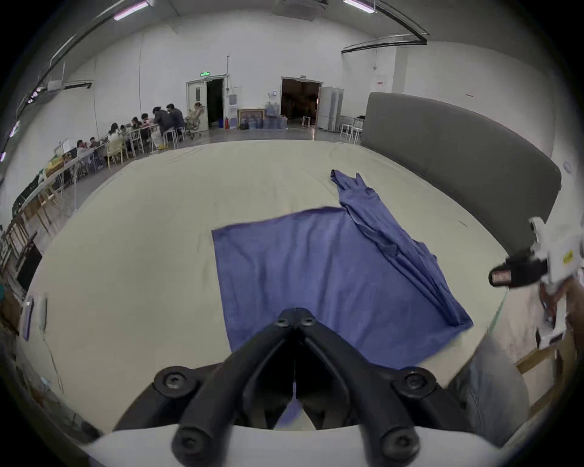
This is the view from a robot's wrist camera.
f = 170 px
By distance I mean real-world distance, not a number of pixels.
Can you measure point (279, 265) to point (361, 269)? 15.5 cm
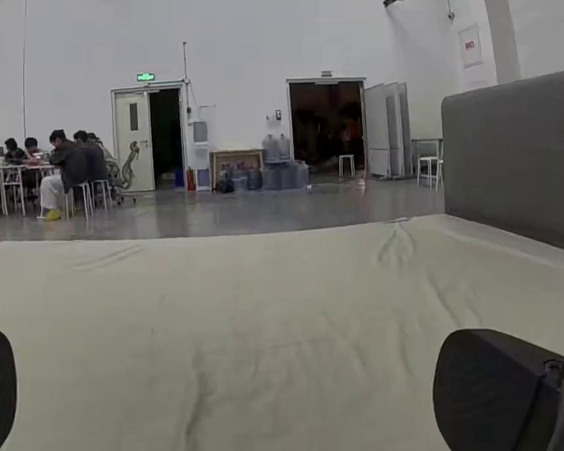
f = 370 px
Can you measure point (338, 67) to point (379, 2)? 189.3 cm
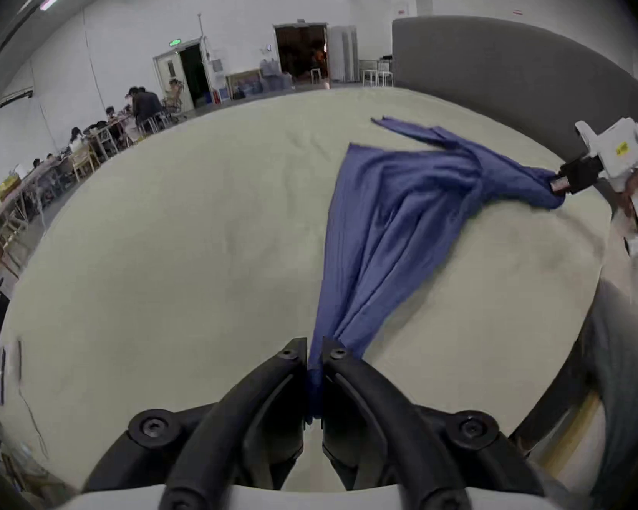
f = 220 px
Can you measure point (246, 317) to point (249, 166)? 31.5 cm
